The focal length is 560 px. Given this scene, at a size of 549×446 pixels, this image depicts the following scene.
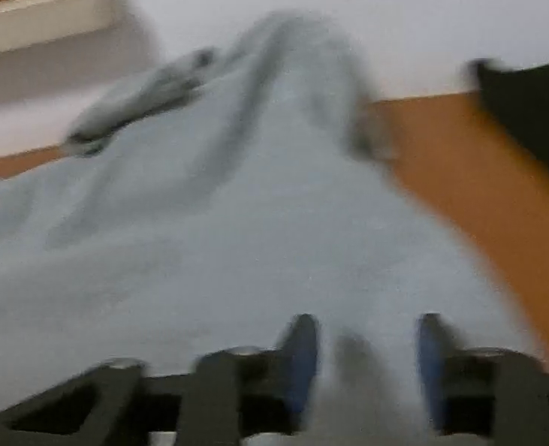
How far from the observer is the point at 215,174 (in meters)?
0.318

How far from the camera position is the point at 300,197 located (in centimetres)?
29.5

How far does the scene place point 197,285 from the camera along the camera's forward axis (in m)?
0.251

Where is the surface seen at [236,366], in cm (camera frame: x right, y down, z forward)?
(-0.7, 2.5, 9.6)

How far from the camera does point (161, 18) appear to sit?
360 mm

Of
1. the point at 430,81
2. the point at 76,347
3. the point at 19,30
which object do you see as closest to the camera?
the point at 76,347

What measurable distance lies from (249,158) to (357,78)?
0.117 meters

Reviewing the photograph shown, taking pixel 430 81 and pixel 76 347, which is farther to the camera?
pixel 430 81

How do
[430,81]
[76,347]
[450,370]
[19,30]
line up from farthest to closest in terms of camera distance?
1. [430,81]
2. [19,30]
3. [76,347]
4. [450,370]

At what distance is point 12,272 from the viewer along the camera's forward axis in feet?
0.878

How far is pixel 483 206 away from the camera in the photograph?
11.20 inches

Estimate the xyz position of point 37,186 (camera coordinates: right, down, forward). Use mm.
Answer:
(-145, -20, 320)

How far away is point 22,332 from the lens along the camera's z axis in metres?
0.237

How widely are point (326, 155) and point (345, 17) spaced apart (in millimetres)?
113

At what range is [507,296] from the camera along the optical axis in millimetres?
225

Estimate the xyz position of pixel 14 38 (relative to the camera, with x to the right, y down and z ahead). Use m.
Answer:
(-0.173, -0.115, 0.321)

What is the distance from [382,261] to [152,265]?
10.9 cm

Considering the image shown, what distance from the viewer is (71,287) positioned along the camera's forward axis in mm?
257

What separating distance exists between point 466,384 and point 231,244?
19.0 centimetres

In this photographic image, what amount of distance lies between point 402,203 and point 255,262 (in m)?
0.083

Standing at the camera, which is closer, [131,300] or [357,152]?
[131,300]

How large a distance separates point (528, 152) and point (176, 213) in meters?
0.211

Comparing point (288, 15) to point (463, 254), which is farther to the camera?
point (288, 15)
